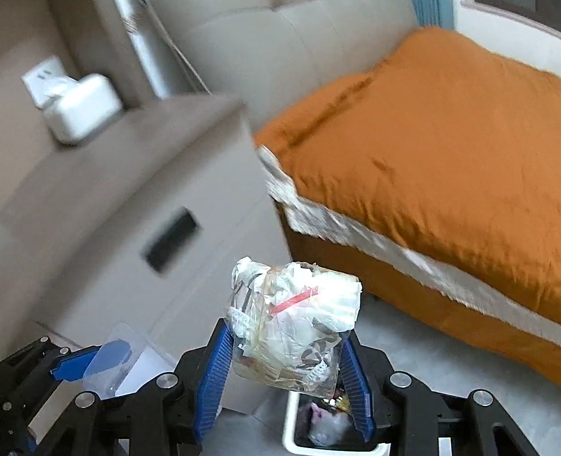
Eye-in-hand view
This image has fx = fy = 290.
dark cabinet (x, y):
Not in frame.
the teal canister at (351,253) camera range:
Not in the image.
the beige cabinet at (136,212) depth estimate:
25.7 centimetres.
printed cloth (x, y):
No printed cloth in view.
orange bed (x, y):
(493,148)
